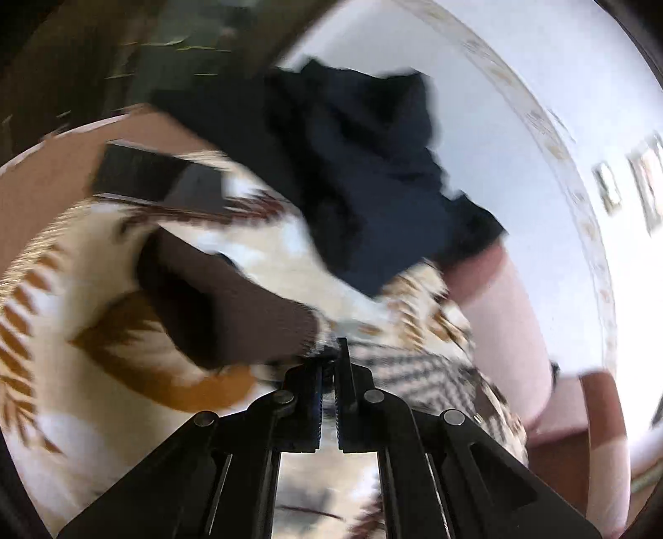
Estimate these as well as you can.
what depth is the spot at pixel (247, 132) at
0.316 m from the camera.
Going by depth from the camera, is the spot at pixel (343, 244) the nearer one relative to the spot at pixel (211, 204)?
no
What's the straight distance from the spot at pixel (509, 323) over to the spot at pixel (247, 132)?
I'd say 0.750 m.
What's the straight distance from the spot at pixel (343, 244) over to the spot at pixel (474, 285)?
Close to 0.429 m.
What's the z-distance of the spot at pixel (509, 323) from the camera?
It's about 0.577 m away.
